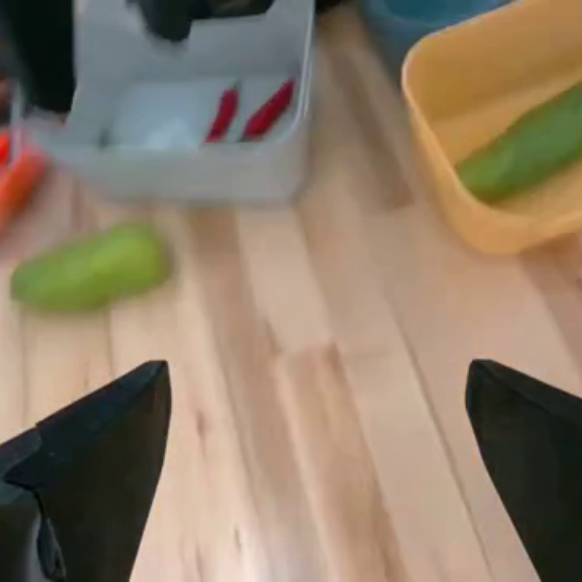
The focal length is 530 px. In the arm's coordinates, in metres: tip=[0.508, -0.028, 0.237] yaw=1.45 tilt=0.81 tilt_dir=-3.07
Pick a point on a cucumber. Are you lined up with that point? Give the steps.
Cucumber: at (565, 128)
Going straight down, the gripper lands at: (365, 488)
Error right in the picture ≈ 0.148 m
Error up in the picture ≈ 0.213 m
Picture right, in the arm's axes = (cos(yaw), sin(yaw)) = (cos(1.45), sin(1.45)) = (0.121, 0.993)
Picture up, in the arm's axes = (-sin(yaw), cos(yaw)) = (-0.993, 0.121)
Move = error right · picture right + error up · picture up = 0.148 · (0.121, 0.993) + 0.213 · (-0.993, 0.121) = (-0.194, 0.173) m
Target = tip + move = (0.508, -0.028) + (-0.194, 0.173) = (0.314, 0.145) m
Distance to move = √((-0.194)² + 0.173²) = 0.260 m
Lined up (within 0.02 m)? 0.260 ≥ 0.02, so no
